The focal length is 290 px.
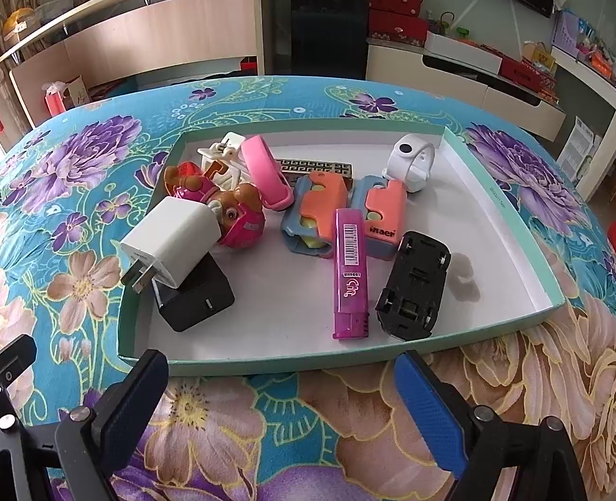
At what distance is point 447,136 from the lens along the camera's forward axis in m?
0.288

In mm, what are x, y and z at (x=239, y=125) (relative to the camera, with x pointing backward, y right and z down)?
(-267, -66, -126)

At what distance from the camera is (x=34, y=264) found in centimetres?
18.0

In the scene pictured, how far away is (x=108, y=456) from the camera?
0.048 metres

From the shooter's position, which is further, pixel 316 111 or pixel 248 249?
pixel 316 111

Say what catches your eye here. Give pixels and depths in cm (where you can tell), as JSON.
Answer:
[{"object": "black charger block", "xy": [198, 299], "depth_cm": 15.3}, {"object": "tray", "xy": [233, 365], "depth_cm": 12.9}, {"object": "overturned black toy car", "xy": [413, 290], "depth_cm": 15.8}, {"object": "white watch-like band", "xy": [410, 160]}, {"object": "pink band", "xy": [264, 172]}, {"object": "white clip", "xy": [224, 150], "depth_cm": 21.0}]

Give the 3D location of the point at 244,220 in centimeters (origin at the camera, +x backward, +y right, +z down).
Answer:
(-17.7, -3.9, -1.9)

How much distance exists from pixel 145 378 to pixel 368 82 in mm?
483

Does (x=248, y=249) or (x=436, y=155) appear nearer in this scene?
(x=248, y=249)

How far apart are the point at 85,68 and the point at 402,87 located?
1770 millimetres

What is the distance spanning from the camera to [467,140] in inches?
12.85

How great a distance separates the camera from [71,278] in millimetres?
177

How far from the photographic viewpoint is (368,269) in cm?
19.4

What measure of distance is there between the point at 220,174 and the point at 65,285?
0.156 m

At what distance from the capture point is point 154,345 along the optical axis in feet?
0.498

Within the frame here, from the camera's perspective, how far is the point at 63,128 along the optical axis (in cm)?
36.1

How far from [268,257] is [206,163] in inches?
4.05

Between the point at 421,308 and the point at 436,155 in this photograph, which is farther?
the point at 436,155
